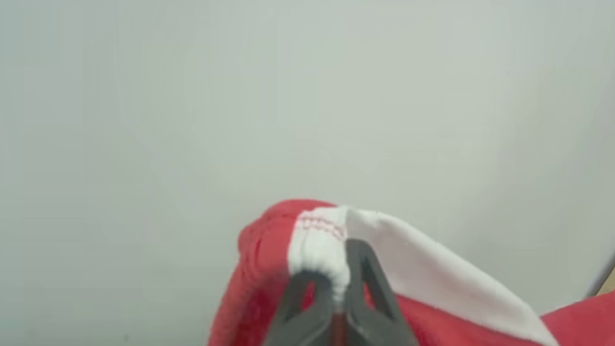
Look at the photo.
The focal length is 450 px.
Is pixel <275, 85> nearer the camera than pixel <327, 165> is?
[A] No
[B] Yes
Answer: B
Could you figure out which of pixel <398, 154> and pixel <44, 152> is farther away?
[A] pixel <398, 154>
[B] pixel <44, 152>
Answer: A
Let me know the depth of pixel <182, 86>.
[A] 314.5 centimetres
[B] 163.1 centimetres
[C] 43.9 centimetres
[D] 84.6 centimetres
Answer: C
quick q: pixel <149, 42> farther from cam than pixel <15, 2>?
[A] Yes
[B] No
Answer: A
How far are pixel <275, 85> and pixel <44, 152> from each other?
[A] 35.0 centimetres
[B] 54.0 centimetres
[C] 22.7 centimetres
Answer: C
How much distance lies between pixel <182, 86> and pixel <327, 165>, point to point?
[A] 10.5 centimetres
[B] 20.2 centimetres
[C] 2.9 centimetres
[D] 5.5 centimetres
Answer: B
